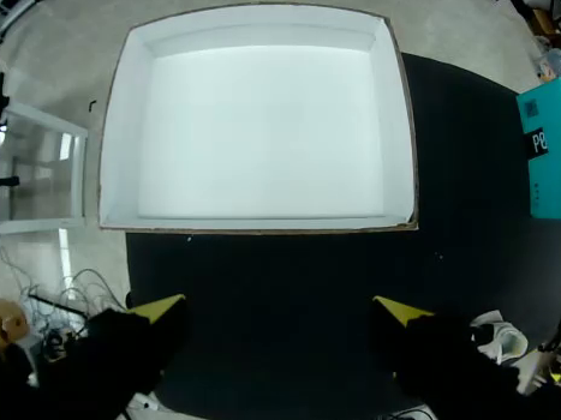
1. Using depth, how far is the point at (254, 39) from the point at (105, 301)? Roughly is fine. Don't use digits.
one thousand five hundred thirty-two millimetres
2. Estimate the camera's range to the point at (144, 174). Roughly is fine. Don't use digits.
three hundred fifty-two millimetres
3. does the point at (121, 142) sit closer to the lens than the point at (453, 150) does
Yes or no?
yes
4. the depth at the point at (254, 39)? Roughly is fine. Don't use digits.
three hundred thirty-two millimetres
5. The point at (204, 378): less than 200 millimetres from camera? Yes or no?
no
